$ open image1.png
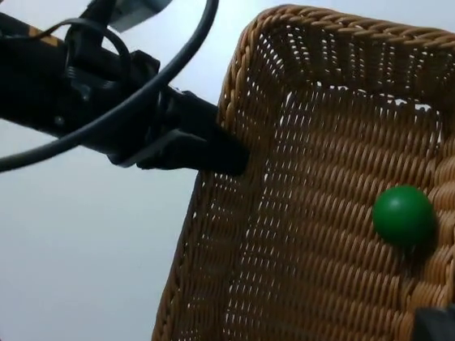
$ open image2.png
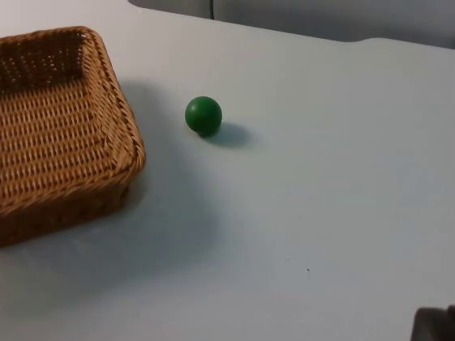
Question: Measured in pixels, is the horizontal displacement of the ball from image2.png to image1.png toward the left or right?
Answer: right

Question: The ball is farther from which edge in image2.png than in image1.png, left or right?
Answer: right

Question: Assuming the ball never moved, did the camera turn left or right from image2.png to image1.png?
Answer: left

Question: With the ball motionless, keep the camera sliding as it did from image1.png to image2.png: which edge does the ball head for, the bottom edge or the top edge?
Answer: the top edge

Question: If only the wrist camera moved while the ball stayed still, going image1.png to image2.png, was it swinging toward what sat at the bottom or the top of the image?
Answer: the bottom

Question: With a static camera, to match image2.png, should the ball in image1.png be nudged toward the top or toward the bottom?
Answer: toward the top

